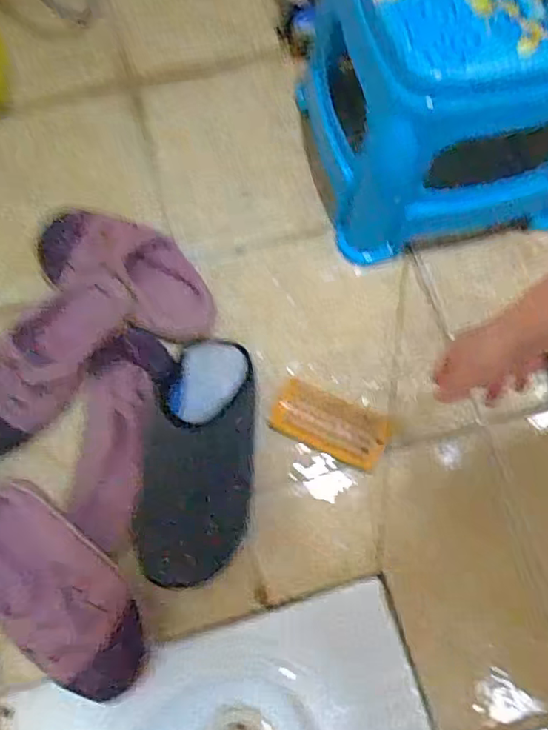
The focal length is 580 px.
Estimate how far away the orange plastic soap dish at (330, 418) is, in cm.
67.2
